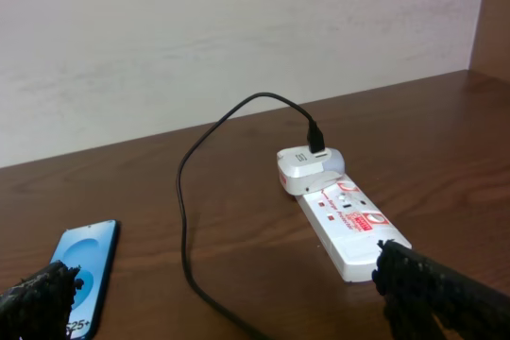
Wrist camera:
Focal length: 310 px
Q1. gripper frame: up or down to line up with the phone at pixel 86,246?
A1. Down.

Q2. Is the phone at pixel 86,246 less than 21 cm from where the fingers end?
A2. No.

